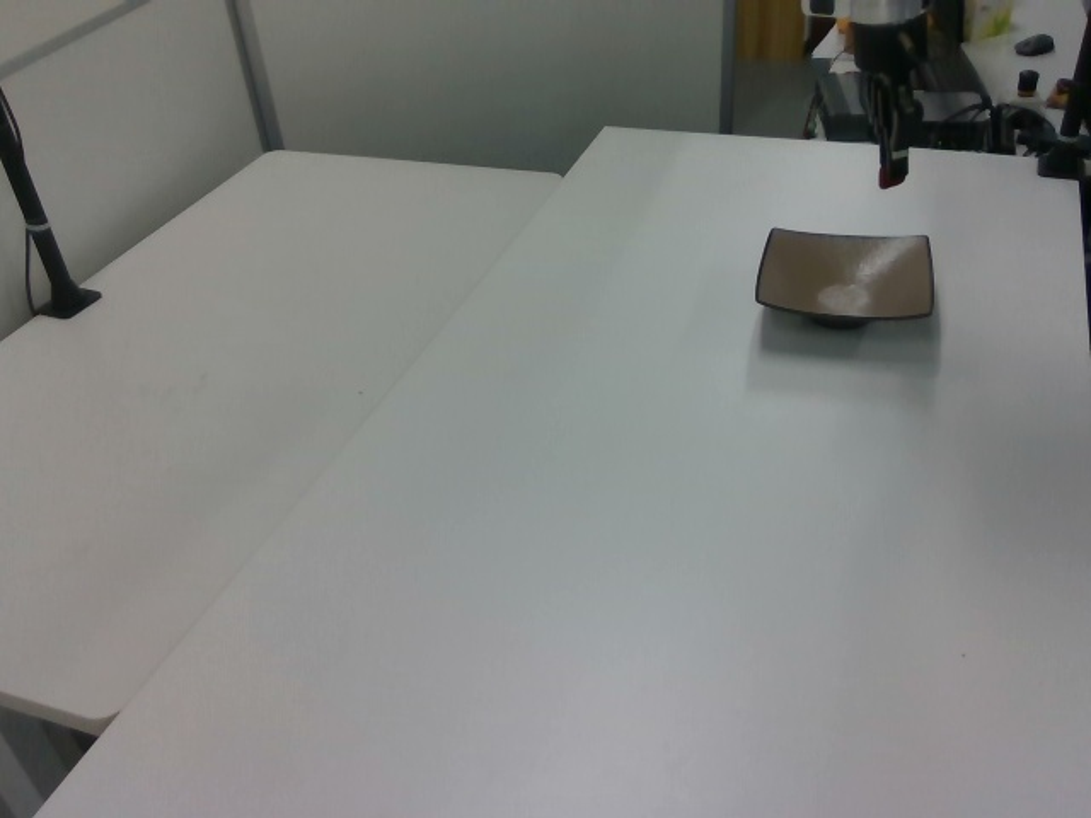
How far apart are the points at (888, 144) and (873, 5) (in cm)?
15.8
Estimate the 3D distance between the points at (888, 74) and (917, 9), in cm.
6.9
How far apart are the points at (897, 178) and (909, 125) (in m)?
0.089
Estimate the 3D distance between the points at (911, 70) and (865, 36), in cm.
6.1
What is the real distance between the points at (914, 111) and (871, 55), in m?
0.074
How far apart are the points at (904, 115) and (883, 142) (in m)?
0.103
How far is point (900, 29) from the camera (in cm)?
108.2
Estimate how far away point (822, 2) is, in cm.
109.8
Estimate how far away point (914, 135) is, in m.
1.115
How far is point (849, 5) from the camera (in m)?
1.074
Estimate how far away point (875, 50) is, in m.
1.083
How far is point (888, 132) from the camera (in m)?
1.142
